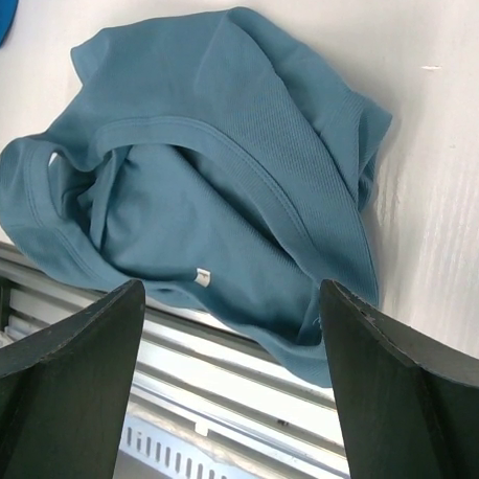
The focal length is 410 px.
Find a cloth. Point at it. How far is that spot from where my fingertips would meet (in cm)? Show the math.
Where the fingertips would meet: pixel (231, 287), depth: about 14.9 cm
Cloth: pixel (212, 150), depth: about 25.4 cm
Ahead = object depth - fingertip depth = 25.4 - 14.9 = 10.5 cm
Right of the fingertips: about -1.4 cm
Down from the fingertips: about -7.0 cm
Total distance = sqrt(ahead^2 + right^2 + down^2) = sqrt(10.5^2 + (-1.4)^2 + (-7.0)^2) = 12.7 cm
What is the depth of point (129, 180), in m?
0.33
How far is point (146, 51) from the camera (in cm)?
29.6
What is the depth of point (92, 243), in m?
0.34
